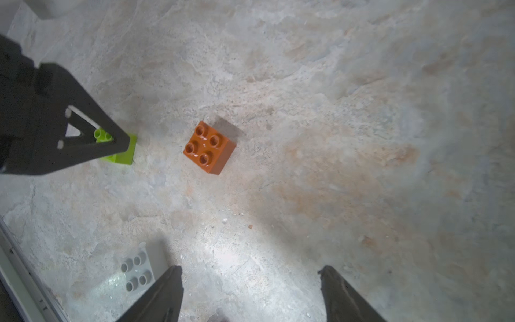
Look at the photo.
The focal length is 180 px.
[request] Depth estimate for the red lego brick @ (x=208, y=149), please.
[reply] Estimated at 15.3 centimetres.
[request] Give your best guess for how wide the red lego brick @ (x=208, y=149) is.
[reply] That'd be about 3.7 centimetres.
